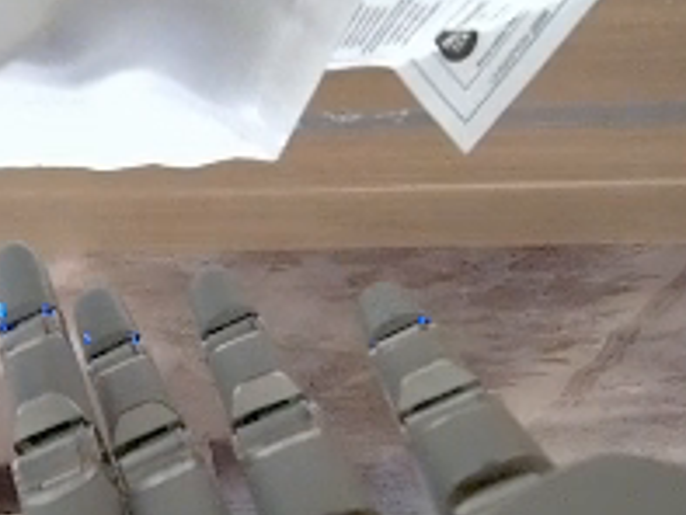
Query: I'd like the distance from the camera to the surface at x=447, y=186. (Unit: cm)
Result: It's about 39.7 cm away.
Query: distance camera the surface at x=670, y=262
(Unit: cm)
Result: I'd say 61.3 cm.
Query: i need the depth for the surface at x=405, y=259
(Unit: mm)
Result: The depth is 570 mm.
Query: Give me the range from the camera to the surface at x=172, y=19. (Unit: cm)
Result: Around 18.8 cm.
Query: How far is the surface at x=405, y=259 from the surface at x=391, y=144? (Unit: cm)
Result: Somewhere around 25.7 cm.
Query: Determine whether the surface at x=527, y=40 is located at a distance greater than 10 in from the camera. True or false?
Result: false
